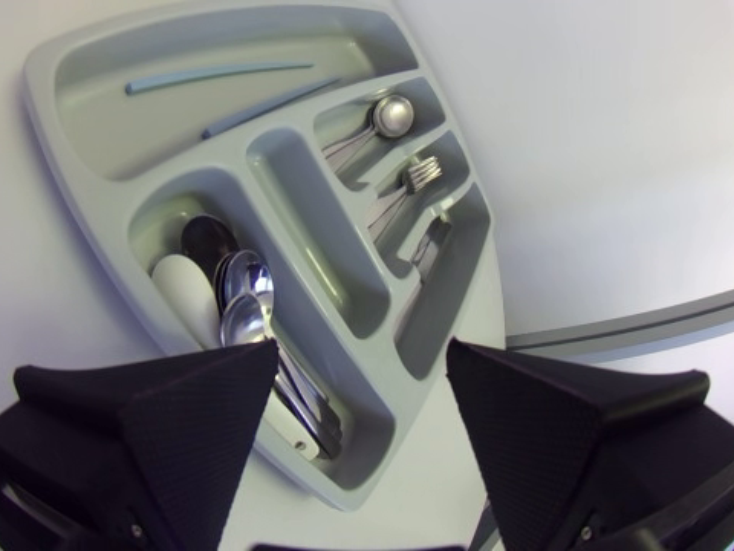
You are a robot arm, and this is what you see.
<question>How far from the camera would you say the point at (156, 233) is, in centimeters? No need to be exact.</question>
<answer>14 centimeters.</answer>
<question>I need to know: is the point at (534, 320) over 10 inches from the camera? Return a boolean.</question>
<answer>True</answer>
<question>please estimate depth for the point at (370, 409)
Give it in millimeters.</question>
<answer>206 millimeters.</answer>
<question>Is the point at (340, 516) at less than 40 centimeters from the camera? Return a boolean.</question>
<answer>True</answer>
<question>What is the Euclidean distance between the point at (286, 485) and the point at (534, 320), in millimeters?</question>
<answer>768 millimeters.</answer>
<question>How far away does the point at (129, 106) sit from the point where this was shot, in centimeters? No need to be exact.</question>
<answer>13 centimeters.</answer>
